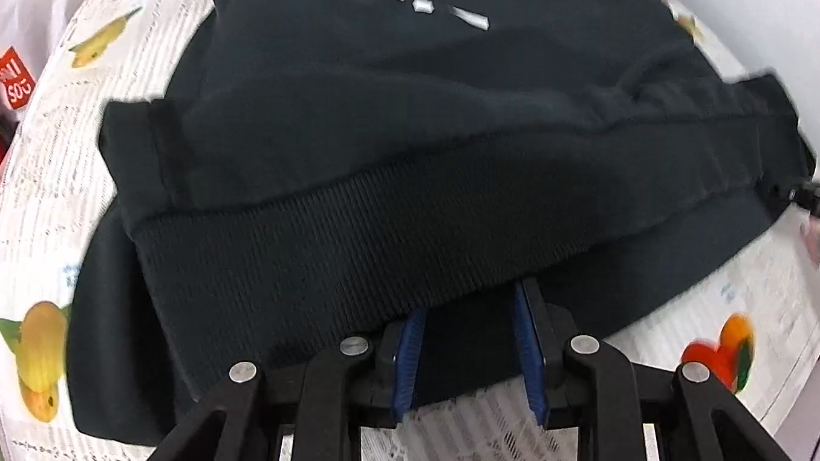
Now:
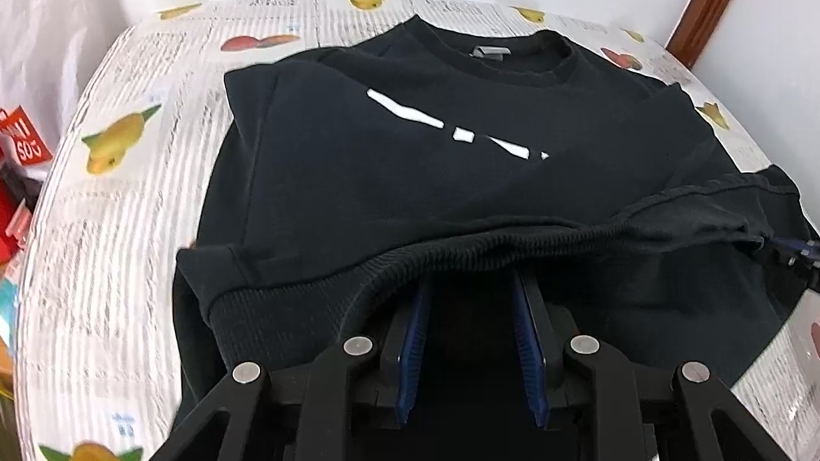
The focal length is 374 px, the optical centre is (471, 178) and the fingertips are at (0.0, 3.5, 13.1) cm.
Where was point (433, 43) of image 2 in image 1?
out of view
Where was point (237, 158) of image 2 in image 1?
[208, 28]
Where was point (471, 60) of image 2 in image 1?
out of view
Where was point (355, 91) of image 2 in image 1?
out of view
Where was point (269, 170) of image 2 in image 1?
[237, 29]
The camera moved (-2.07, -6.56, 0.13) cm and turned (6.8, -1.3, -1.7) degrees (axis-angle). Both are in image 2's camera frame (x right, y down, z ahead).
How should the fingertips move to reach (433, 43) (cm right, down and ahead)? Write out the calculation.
Match in image 1: out of view, so can't triangulate
Depth by eye ≈ 31.4 cm
Right of the camera ≈ -3.3 cm
Down from the camera ≈ -11.9 cm
Offset = (right, down, depth) − fingertips = (-3.3, -11.9, 31.4) − (0.0, 3.5, 13.1) = (-3.3, -15.4, 18.3) cm
If I closed now, would that point be between the fingertips? no
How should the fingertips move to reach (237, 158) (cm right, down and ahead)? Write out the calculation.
Match in image 1: (208, 28)
Lens distortion: too large to triangulate
Depth by eye ≈ 19.1 cm
Right of the camera ≈ -14.0 cm
Down from the camera ≈ -1.2 cm
Offset = (right, down, depth) − fingertips = (-14.0, -1.2, 19.1) − (0.0, 3.5, 13.1) = (-14.0, -4.7, 6.0) cm
If I closed now, would that point be between the fingertips? no
